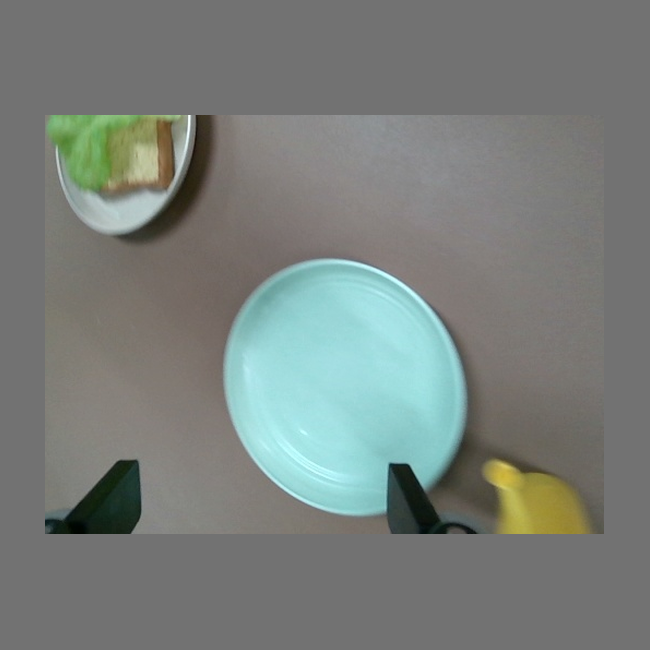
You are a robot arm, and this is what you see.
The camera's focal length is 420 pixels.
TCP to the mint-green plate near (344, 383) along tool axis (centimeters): 17.7
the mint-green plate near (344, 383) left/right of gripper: right
